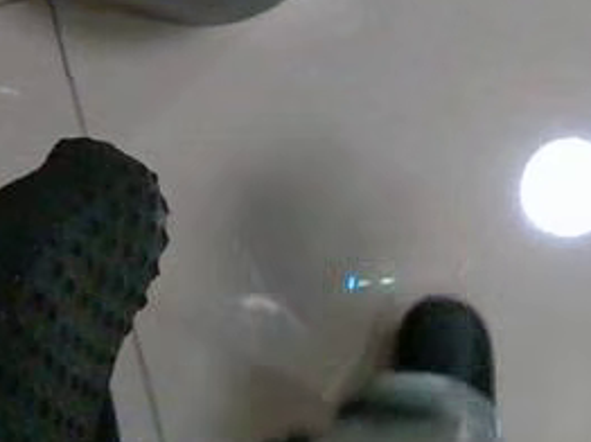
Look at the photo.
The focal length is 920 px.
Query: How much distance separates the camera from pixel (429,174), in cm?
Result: Somewhere near 63.9 cm.
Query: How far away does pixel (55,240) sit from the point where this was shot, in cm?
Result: It's about 8.1 cm away.
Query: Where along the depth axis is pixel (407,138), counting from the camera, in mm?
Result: It's roughly 640 mm from the lens.
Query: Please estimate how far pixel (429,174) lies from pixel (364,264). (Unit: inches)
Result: My estimate is 3.1 in.
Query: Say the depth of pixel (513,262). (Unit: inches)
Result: Pixel (513,262) sits about 24.9 in away.
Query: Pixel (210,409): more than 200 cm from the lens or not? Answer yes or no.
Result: No.
